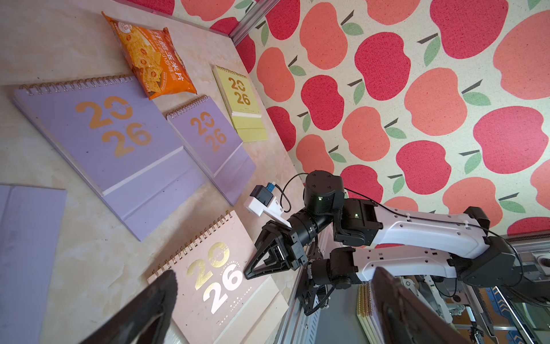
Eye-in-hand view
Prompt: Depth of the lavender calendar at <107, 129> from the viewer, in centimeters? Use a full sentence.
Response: The range from the camera to the lavender calendar at <107, 129> is 28.3 cm.

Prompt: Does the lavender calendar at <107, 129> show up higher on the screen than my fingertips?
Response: Yes.

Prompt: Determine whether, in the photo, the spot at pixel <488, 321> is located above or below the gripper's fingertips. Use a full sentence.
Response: In the photo, the spot at pixel <488, 321> is below the gripper's fingertips.

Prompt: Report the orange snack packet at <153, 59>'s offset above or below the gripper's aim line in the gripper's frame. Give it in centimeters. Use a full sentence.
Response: The up/down move of the end effector in its own frame that lines it up with the orange snack packet at <153, 59> is 9.6 cm up.

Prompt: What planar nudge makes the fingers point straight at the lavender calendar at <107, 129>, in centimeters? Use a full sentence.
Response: Aiming the tool tip at the lavender calendar at <107, 129> without moving forward requires 24.1 cm to the left and 0.8 cm up.

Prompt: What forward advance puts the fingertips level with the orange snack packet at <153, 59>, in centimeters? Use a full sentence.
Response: To be level with the orange snack packet at <153, 59>, the gripper must still advance 32.3 cm.

